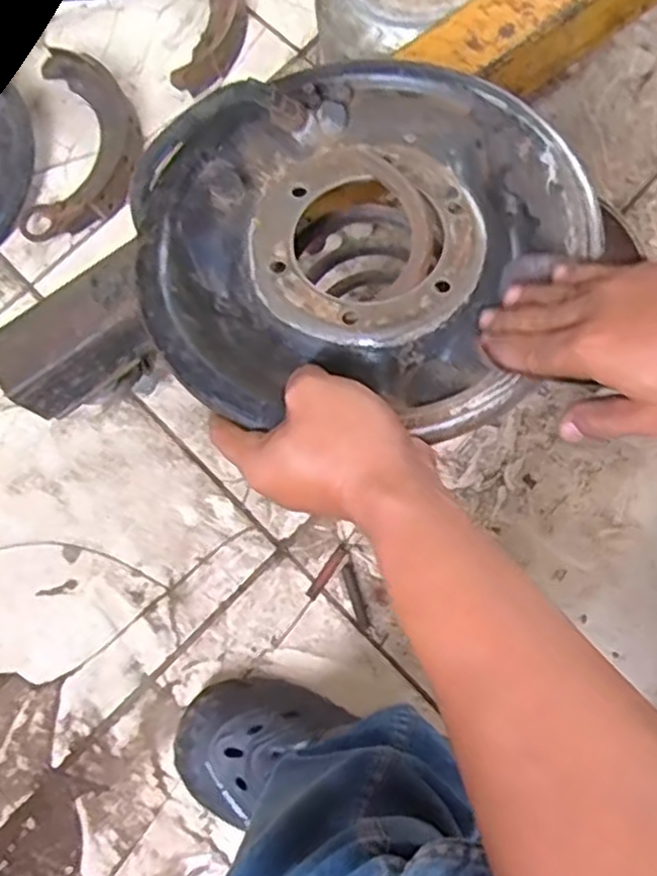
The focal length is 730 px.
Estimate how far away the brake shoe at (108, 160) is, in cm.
81.0
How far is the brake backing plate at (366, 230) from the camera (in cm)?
43.1
